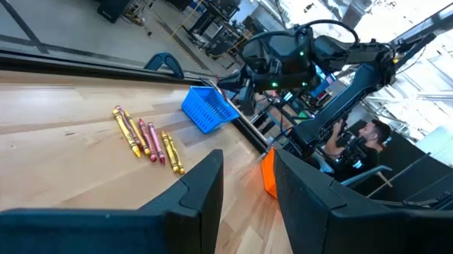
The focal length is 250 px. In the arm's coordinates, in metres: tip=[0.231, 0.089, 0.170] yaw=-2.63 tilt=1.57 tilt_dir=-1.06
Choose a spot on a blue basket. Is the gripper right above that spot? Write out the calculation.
Blue basket: at (206, 108)
Where the gripper would land: below the picture
Offset right in the picture: about 0.025 m
Offset up in the picture: about 0.427 m
Picture right, in the arm's axes = (cos(yaw), sin(yaw)) = (cos(-2.63), sin(-2.63)) = (-0.872, -0.490)
Picture up, in the arm's axes = (-sin(yaw), cos(yaw)) = (0.490, -0.872)
Move = offset right * picture right + offset up * picture up = 0.025 * (-0.872, -0.490) + 0.427 * (0.490, -0.872) = (0.187, -0.385) m
Target = tip + move = (0.231, 0.089) + (0.187, -0.385) = (0.418, -0.296) m
Length of the move = sqrt(0.187^2 + (-0.385)^2) = 0.428 m
Lined up (within 0.02 m)? 0.428 >= 0.02, so no
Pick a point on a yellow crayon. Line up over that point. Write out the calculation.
Yellow crayon: at (117, 114)
Where the gripper would land: below the picture
Offset right in the picture: about -0.095 m
Offset up in the picture: about 0.261 m
Picture right, in the arm's axes = (cos(yaw), sin(yaw)) = (cos(-2.63), sin(-2.63)) = (-0.872, -0.490)
Picture up, in the arm's axes = (-sin(yaw), cos(yaw)) = (0.490, -0.872)
Move = offset right * picture right + offset up * picture up = -0.095 * (-0.872, -0.490) + 0.261 * (0.490, -0.872) = (0.211, -0.181) m
Target = tip + move = (0.231, 0.089) + (0.211, -0.181) = (0.442, -0.092) m
Length of the move = sqrt(0.211^2 + (-0.181)^2) = 0.278 m
Already lined up (within 0.02 m)? 0.278 >= 0.02, so no
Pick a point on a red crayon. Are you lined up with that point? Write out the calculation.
Red crayon: at (147, 137)
Where the gripper would land: below the picture
Offset right in the picture: about -0.037 m
Offset up in the picture: about 0.258 m
Picture right, in the arm's axes = (cos(yaw), sin(yaw)) = (cos(-2.63), sin(-2.63)) = (-0.872, -0.490)
Picture up, in the arm's axes = (-sin(yaw), cos(yaw)) = (0.490, -0.872)
Move = offset right * picture right + offset up * picture up = -0.037 * (-0.872, -0.490) + 0.258 * (0.490, -0.872) = (0.159, -0.207) m
Target = tip + move = (0.231, 0.089) + (0.159, -0.207) = (0.390, -0.118) m
Length of the move = sqrt(0.159^2 + (-0.207)^2) = 0.261 m
Lined up (within 0.02 m)? 0.261 >= 0.02, so no
